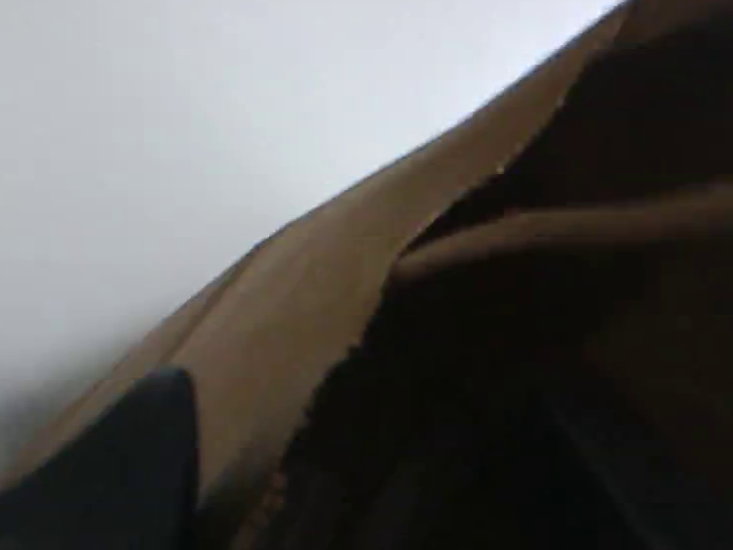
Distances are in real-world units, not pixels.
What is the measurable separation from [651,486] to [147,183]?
1.076 feet

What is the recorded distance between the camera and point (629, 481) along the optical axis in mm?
90

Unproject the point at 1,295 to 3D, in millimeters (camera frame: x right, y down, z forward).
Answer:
(-147, 8, 357)

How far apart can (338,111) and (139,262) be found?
0.398 feet

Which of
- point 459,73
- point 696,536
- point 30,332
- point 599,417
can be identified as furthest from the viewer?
point 459,73

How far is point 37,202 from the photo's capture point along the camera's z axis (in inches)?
14.48

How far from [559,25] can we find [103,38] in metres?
0.243

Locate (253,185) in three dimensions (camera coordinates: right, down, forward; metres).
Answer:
(-0.052, -0.041, 0.402)

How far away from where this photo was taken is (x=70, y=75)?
383 millimetres

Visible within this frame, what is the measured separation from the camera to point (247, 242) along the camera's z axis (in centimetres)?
39.6

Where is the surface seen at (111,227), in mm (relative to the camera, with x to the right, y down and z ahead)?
(-110, -20, 377)

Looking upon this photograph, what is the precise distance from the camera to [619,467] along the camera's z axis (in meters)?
0.093

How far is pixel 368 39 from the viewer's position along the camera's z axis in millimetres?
437

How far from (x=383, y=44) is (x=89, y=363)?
210mm

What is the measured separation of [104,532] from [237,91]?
34.5 centimetres

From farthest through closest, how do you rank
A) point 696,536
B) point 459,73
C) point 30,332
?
1. point 459,73
2. point 30,332
3. point 696,536

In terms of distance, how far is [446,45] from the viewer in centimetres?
45.3

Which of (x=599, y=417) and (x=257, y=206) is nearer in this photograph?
(x=599, y=417)

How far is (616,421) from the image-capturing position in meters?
0.104

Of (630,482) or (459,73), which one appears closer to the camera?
(630,482)

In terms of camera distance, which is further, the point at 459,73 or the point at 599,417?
the point at 459,73

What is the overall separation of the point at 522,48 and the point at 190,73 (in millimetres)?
180

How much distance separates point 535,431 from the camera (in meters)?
0.116
